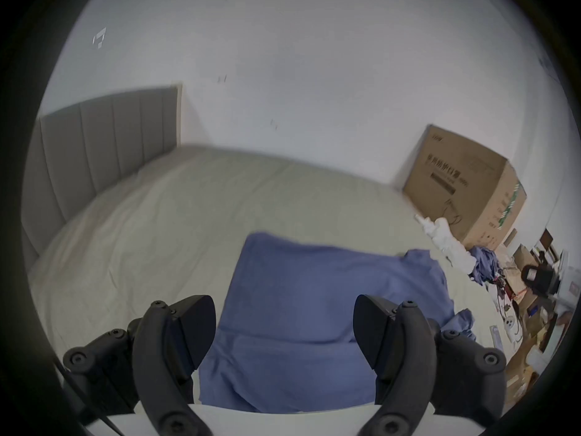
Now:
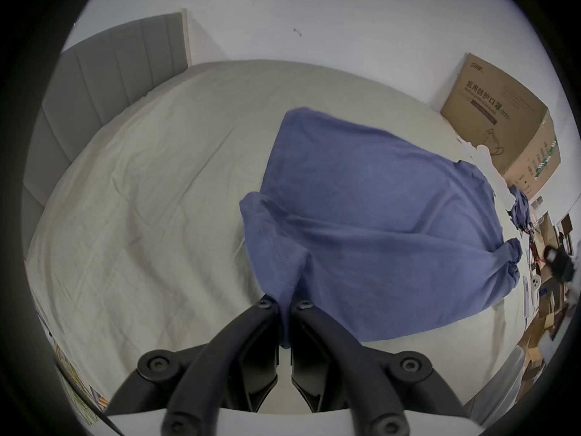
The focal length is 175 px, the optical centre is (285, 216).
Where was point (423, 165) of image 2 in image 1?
[365, 271]
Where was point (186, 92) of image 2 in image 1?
[171, 189]
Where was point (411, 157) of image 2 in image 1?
[354, 266]
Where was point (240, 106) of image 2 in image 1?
[213, 222]
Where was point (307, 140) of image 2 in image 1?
[261, 266]
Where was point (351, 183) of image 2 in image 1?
[290, 305]
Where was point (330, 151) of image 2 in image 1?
[279, 276]
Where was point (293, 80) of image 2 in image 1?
[262, 186]
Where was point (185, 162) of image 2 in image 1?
[168, 278]
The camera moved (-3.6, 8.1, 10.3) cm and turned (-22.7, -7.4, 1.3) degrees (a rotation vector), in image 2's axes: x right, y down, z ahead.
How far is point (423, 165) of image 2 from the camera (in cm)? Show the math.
In image 1: (365, 271)
Lens distortion: too large to triangulate
Depth by eye ≈ 28.1 cm
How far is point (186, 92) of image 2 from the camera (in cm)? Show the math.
In image 1: (171, 189)
Lens distortion: too large to triangulate
Depth by eye ≈ 37.5 cm
